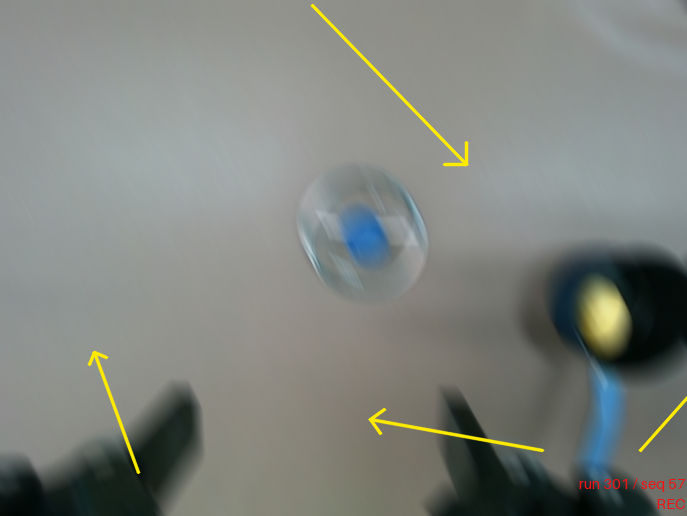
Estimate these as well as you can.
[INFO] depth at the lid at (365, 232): 55.6 cm
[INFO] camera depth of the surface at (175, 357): 63.5 cm
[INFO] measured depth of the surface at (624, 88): 59.4 cm
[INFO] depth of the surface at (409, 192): 60.8 cm
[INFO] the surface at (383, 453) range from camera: 65.8 cm
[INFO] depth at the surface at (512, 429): 65.6 cm
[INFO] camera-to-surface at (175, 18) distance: 57.3 cm
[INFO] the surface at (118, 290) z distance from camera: 62.0 cm
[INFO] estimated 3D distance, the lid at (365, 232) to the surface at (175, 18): 39.8 cm
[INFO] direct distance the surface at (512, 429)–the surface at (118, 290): 64.6 cm
